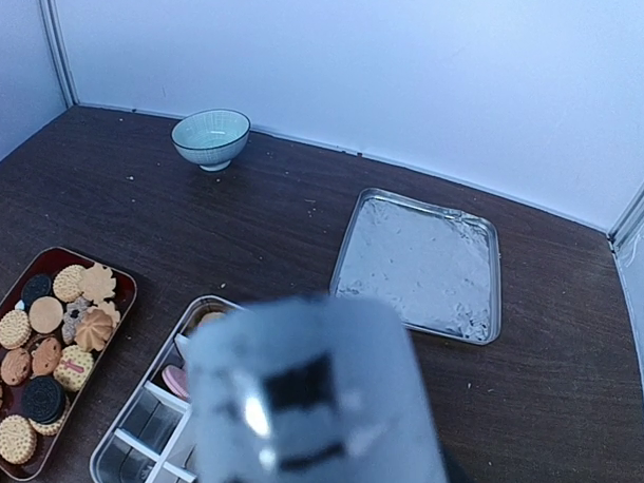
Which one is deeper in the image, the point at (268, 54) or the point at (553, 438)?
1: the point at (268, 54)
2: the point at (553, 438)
1
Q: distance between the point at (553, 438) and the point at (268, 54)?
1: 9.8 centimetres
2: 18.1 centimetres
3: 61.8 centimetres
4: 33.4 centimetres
3
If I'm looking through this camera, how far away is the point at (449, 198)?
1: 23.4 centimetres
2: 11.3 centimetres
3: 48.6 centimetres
3
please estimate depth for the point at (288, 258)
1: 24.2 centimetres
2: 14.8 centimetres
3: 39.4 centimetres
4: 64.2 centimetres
3
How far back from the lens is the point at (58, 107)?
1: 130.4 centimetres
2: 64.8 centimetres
2
